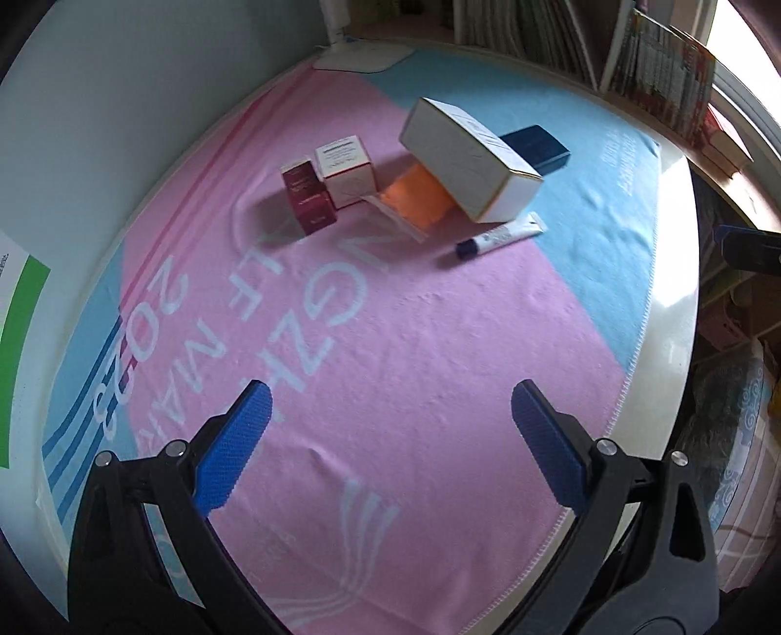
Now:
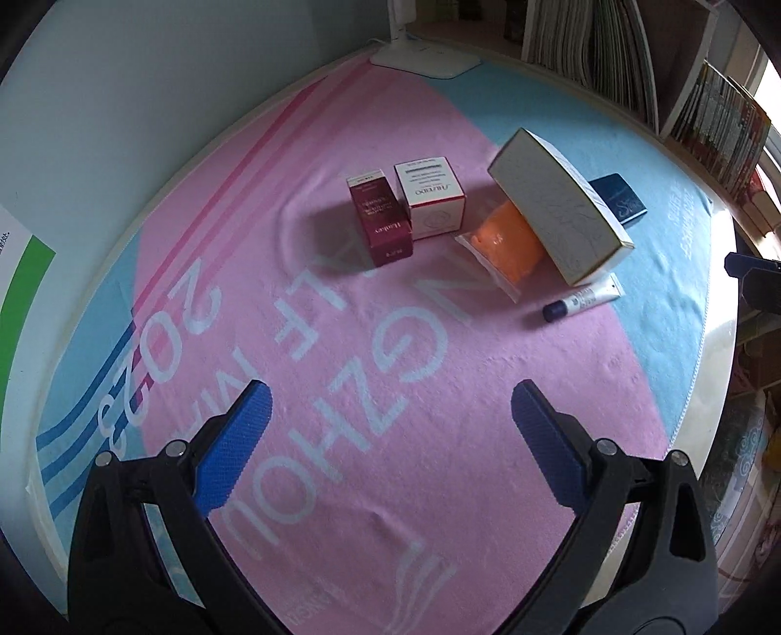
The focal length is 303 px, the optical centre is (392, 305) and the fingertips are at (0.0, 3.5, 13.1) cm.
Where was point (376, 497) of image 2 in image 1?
[312, 434]
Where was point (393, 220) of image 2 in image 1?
[313, 192]
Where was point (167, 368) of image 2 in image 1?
[147, 347]
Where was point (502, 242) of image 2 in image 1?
[409, 195]
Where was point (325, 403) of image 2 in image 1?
[268, 352]
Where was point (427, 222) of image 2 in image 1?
[344, 191]
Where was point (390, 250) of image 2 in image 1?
[313, 217]
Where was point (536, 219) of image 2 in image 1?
[440, 172]
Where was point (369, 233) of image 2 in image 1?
[295, 207]
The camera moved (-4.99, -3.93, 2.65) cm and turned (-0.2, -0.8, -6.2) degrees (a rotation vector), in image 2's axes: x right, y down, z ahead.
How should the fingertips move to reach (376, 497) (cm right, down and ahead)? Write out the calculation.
In image 1: (312, 434)
Lens distortion: too large to triangulate
Depth by eye ≈ 16.0 cm
Right of the camera ≈ -1.0 cm
Down from the camera ≈ 11.9 cm
From the fingertips = (right, down, depth) - fingertips = (-1.0, 11.9, 16.0) - (0.0, 3.5, 13.1) = (-1.0, 8.4, 2.9) cm
Is that point where the fingertips would close? no
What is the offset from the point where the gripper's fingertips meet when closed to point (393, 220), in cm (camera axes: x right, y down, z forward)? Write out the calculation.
In image 1: (313, 192)
Lens distortion: too large to triangulate
Depth by eye ≈ 19.8 cm
Right of the camera ≈ 0.1 cm
Down from the camera ≈ -5.8 cm
From the fingertips = (right, down, depth) - fingertips = (0.1, -5.8, 19.8) - (0.0, 3.5, 13.1) = (0.1, -9.3, 6.7) cm
Is that point where the fingertips would close? no
